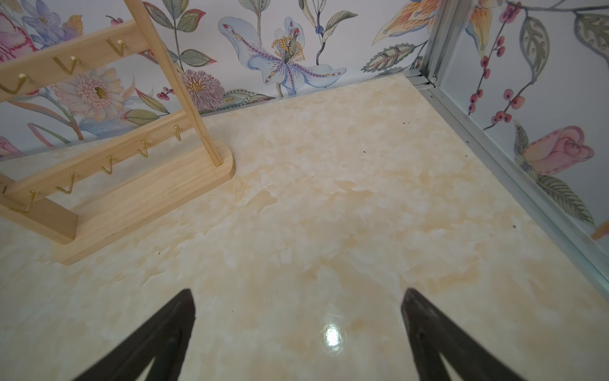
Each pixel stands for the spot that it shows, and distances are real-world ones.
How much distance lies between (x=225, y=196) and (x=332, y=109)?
23.4cm

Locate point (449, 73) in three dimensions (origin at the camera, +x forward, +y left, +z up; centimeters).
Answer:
(42.9, -30.8, 20.6)

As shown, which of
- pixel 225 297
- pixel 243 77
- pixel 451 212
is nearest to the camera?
pixel 225 297

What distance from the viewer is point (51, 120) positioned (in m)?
0.420

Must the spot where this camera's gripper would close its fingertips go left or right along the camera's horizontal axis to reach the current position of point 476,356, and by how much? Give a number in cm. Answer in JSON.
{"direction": "right", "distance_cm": 5.0}

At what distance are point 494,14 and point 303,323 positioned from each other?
1.587ft

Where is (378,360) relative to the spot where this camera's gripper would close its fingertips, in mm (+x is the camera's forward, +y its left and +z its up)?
(82, -67, -88)

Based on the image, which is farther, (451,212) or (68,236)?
(68,236)

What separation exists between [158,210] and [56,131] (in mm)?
373

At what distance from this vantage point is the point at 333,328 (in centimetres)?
19.5

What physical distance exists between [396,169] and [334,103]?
172 millimetres

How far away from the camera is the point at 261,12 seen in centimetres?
34.5

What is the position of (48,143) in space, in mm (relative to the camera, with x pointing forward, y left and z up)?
(455, 534, 78)

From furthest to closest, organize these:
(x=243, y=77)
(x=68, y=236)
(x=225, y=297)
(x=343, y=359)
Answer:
(x=243, y=77) > (x=68, y=236) > (x=225, y=297) > (x=343, y=359)

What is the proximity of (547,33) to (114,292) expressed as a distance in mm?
596

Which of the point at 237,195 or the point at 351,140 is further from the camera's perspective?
the point at 351,140

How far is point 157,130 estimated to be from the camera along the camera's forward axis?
25.8cm

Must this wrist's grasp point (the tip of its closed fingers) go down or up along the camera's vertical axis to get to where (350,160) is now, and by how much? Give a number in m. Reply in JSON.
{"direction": "up", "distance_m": 0.081}

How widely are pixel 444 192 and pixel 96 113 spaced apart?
618 mm

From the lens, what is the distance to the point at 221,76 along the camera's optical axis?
403 millimetres

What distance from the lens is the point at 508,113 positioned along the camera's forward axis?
1.080 feet

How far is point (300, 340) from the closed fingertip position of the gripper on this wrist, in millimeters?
127

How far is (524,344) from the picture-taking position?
17.1 cm

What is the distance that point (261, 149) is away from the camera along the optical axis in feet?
1.135

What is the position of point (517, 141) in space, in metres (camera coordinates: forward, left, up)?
(0.323, -0.336, 0.058)

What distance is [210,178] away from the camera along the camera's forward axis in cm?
30.6

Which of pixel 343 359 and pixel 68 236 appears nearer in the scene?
pixel 343 359
